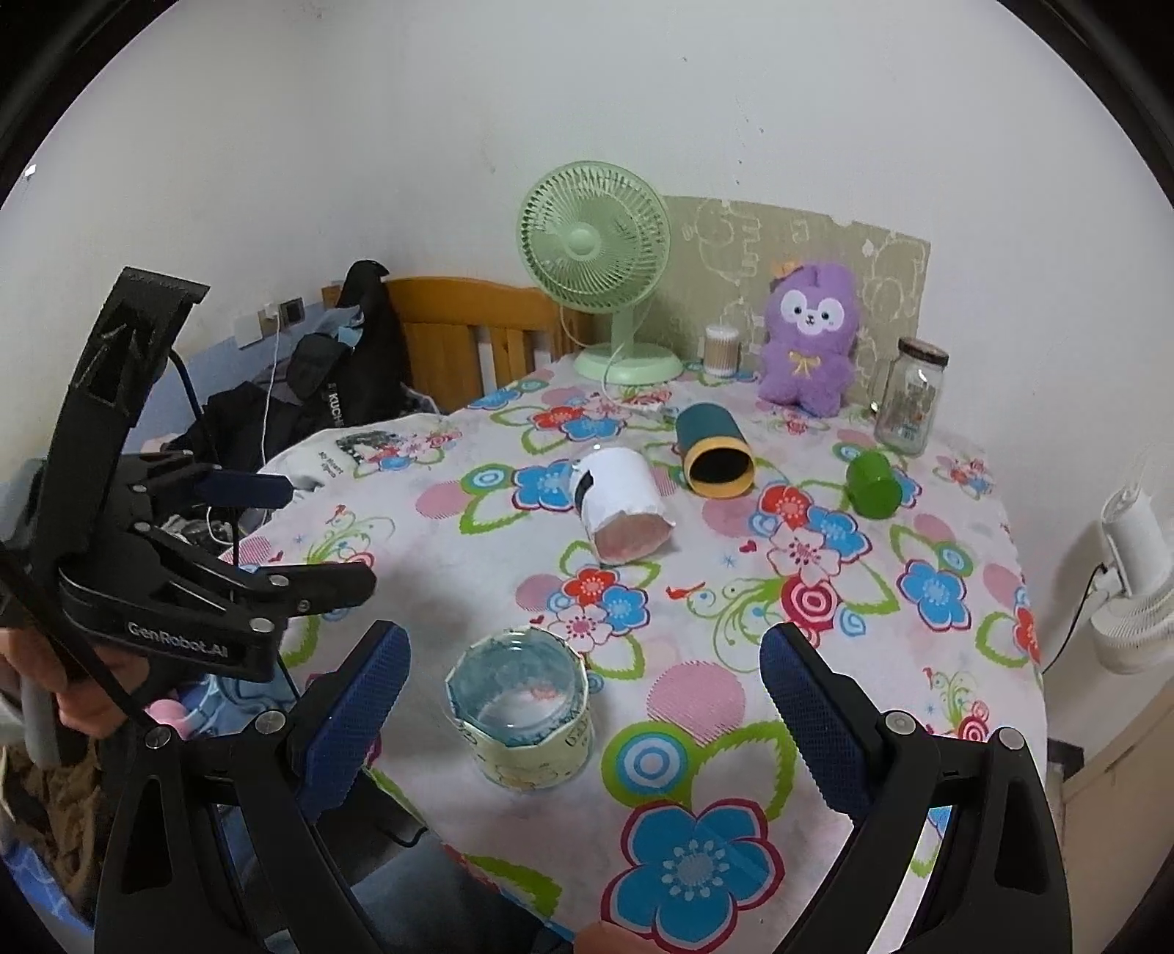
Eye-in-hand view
Cutting a taut straight cable from the camera to each object, which object, the purple plush or the white paper-wrapped cup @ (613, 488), gets the longer cable?
1) the purple plush
2) the white paper-wrapped cup

1) the purple plush

Suppose the picture is mirrored top-to-bottom. Is the purple plush then to the left or right of the green fan?
1) right
2) left

1) right

If something struck the purple plush on its left as seen in the photo, would the purple plush move toward the middle or the edge of the frame?
1) the middle
2) the edge

2) the edge

Along a one-metre shelf, which could you line up fewer of, end to end: the white paper-wrapped cup or the purple plush?
1) the white paper-wrapped cup
2) the purple plush

2) the purple plush

